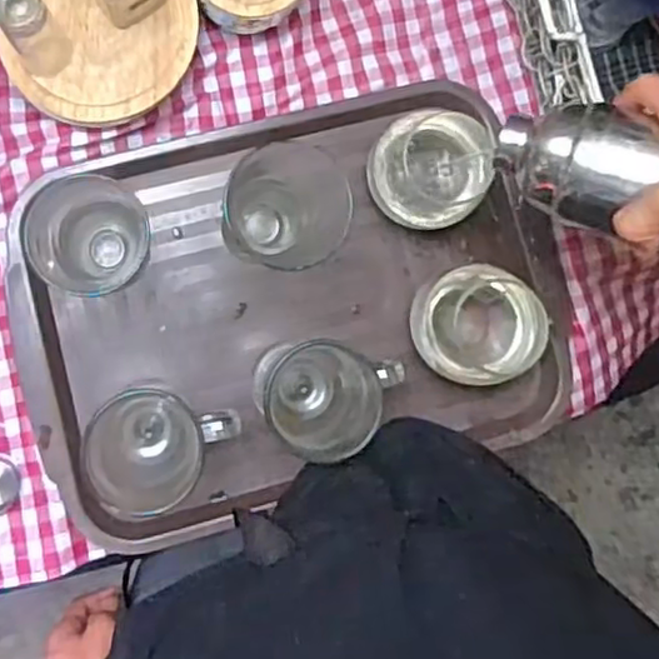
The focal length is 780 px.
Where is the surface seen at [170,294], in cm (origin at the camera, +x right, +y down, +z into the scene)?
(-13.0, -3.1, 62.6)

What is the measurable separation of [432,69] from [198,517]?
41.1 cm

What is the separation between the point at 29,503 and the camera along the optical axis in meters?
0.61

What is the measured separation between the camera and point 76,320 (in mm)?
606

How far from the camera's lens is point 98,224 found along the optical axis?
600 millimetres

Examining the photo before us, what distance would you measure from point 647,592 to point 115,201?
1214 millimetres

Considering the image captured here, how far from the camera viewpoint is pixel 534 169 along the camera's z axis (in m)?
0.47

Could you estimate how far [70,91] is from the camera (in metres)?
0.55

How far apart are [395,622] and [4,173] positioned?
1.374 ft

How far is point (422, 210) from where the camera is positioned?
62.0cm

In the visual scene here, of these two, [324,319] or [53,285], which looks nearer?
[53,285]

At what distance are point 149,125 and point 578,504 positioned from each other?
1086 mm

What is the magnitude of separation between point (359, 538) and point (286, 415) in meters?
0.13

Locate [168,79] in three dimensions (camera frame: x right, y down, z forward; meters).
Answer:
(-0.124, -0.193, 0.565)

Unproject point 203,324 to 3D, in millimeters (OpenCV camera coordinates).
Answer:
(-104, -8, 633)

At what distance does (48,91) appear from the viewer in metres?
0.55

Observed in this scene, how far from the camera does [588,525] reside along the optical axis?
144.7cm

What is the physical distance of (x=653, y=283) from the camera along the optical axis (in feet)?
2.31

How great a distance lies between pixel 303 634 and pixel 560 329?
0.35m
